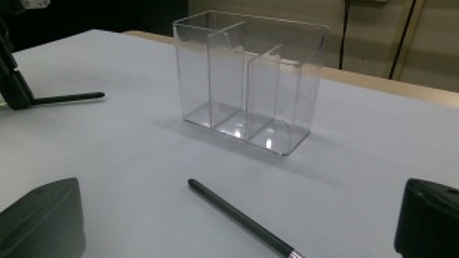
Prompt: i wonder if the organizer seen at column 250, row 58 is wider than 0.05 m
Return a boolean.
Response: True

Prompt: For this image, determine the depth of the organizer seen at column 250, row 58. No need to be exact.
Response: 26 cm

